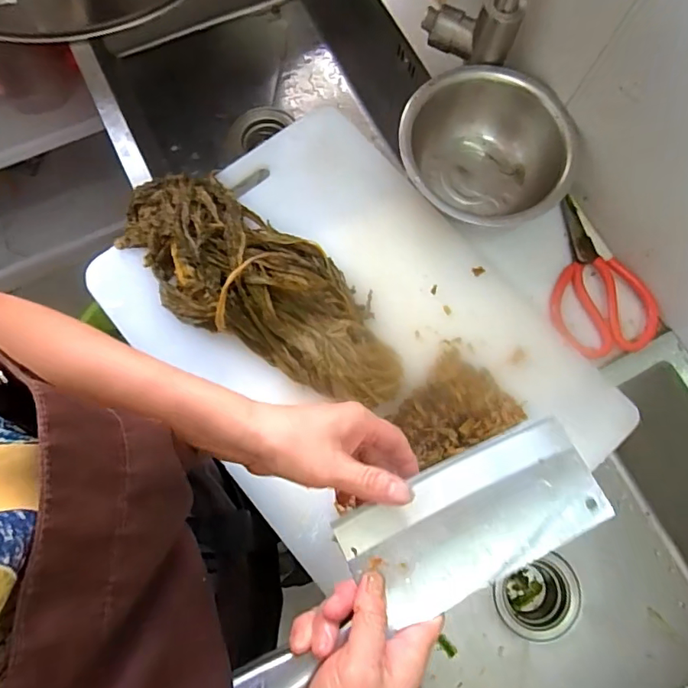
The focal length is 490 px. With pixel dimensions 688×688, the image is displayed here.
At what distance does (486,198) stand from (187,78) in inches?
23.10

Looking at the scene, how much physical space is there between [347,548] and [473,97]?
46.1cm

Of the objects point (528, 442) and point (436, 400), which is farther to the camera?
point (436, 400)

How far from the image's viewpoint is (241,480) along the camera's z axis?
0.469m

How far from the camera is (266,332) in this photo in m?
0.474

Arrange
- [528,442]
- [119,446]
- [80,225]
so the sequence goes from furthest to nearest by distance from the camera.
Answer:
1. [80,225]
2. [528,442]
3. [119,446]

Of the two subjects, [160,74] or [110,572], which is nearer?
[110,572]

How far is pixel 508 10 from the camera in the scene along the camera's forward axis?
18.44 inches

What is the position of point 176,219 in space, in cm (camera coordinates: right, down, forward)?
(-16.3, -12.1, 48.0)

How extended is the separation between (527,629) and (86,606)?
1.895ft

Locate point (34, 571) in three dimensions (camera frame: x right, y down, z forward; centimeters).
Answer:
(-10.7, 7.9, 17.1)

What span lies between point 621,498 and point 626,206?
0.357 meters

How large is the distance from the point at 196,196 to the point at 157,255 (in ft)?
0.240

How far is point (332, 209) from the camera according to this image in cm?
53.9

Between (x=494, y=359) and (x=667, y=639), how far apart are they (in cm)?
41.6

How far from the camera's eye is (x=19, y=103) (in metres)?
0.973

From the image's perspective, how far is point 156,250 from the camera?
19.85 inches

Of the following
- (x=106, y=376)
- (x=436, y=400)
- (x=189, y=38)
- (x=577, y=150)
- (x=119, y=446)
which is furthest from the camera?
(x=189, y=38)

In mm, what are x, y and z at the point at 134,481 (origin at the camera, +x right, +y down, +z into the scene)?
(-96, 63, 226)

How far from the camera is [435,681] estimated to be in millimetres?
588

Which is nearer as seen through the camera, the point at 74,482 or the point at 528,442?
the point at 74,482

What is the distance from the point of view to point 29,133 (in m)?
0.975

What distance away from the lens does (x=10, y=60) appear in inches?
36.95
